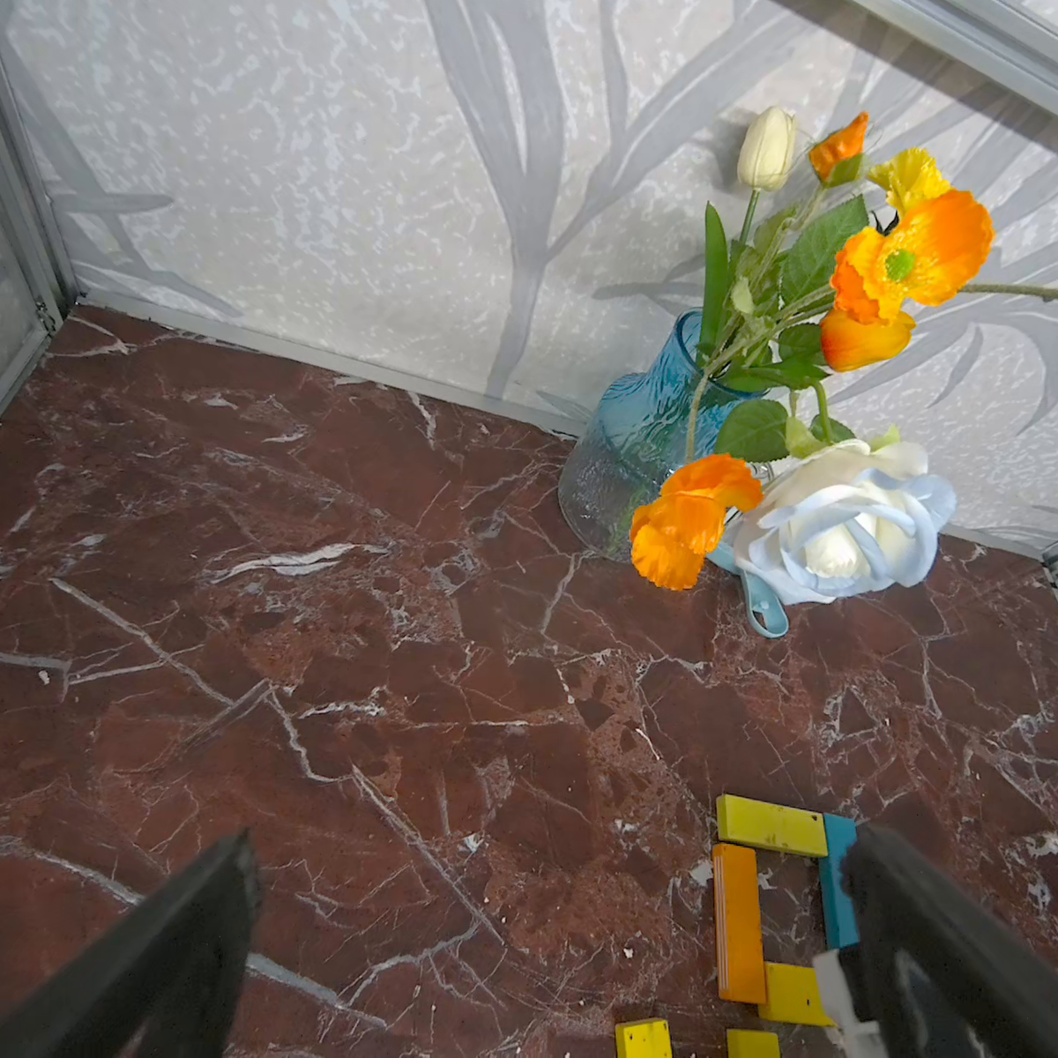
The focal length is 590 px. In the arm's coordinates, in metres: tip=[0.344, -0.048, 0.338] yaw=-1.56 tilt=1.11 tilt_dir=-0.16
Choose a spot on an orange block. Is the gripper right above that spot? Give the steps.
Orange block: at (742, 982)
Going straight down, the gripper lands at: (366, 942)
Error right in the image ~ 0.245 m
Error up in the image ~ -0.019 m
Image right, in the arm's axes = (cos(yaw), sin(yaw)) = (cos(-1.56), sin(-1.56)) = (0.011, -1.000)
Image up, in the arm's axes = (-sin(yaw), cos(yaw)) = (1.000, 0.011)
Move = error right * image right + error up * image up = 0.245 * (0.011, -1.000) + (-0.019) * (1.000, 0.011) = (-0.016, -0.245) m
Target = tip + move = (0.344, -0.048) + (-0.016, -0.245) = (0.328, -0.293) m
Distance to move = sqrt((-0.016)**2 + (-0.245)**2) = 0.246 m
Lined up (within 0.02 m)? 0.246 >= 0.02, so no
